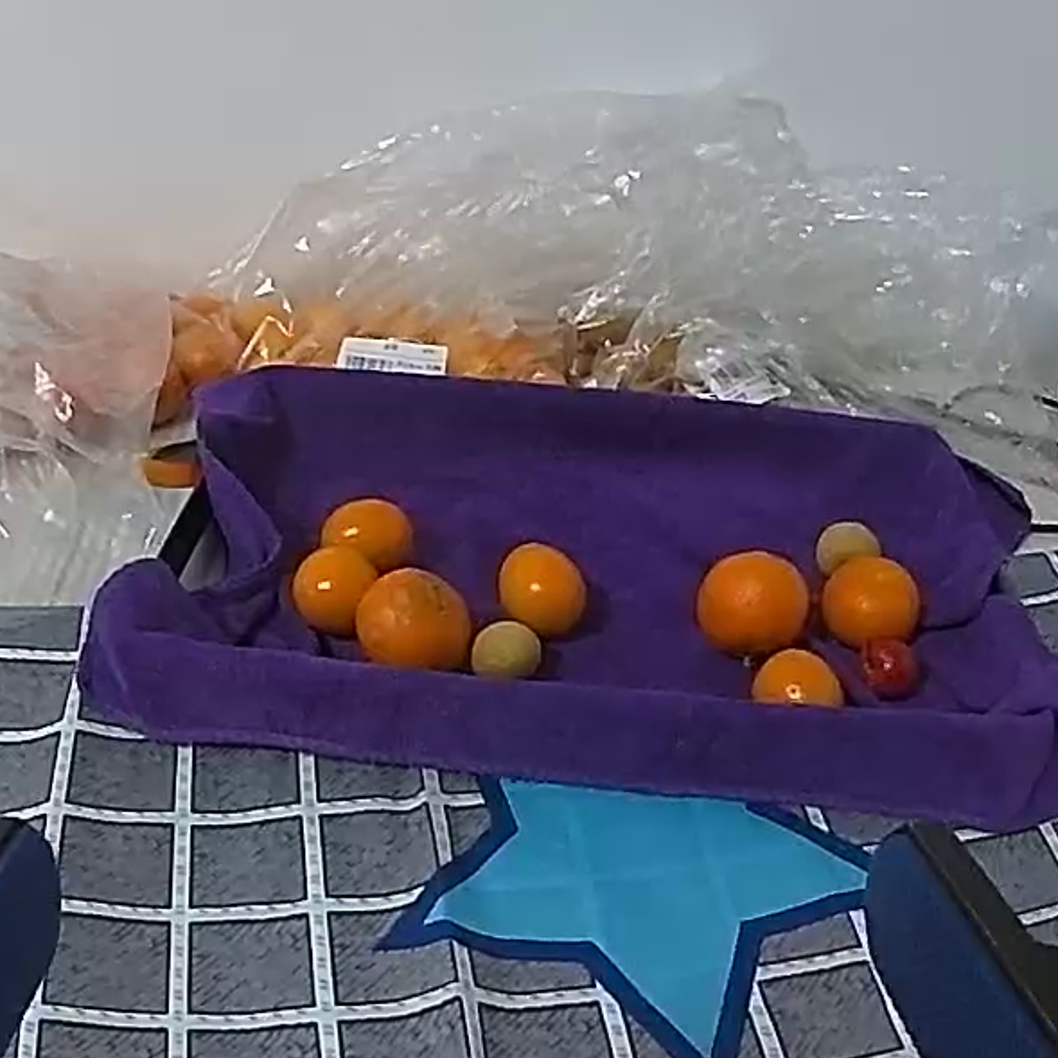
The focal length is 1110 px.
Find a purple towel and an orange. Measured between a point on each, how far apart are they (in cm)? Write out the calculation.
Purple towel: pixel (645, 485), depth ≈ 50.2 cm
Orange: pixel (755, 599), depth ≈ 39.0 cm
Offset in the image plane ≈ 5.0 cm
Depth offset = 50.2 − 39.0 = 11.2 cm
Distance = √(offset in the image plane² + depth offset²) = √(5.0² + 11.2²) = 12.3 cm
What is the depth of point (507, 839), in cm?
34.3
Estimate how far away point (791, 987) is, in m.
0.296
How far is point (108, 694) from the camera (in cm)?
37.1
